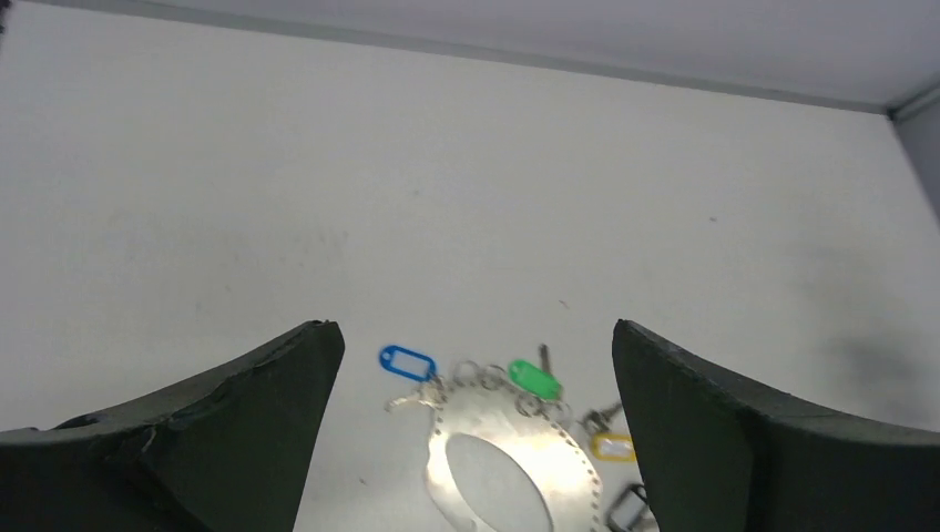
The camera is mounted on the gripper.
### Putting the blue tag @ x=389, y=351 and the yellow tag @ x=612, y=446 in a lunchbox without changing their sideways order in the image, on which side does the blue tag @ x=389, y=351 end up: left or right?
Left

### If I exchange the positions of the yellow tag @ x=612, y=446 and the blue tag @ x=389, y=351, which way does the yellow tag @ x=612, y=446 travel in this photo, right or left?
Left

### If the photo were read like a map with north at the top, which of the blue tag @ x=389, y=351 or the yellow tag @ x=612, y=446 would be further north?
The blue tag

### Is the statement 'the green tag @ x=527, y=376 is to the right of the gripper, as the camera sees it' false or true?
True

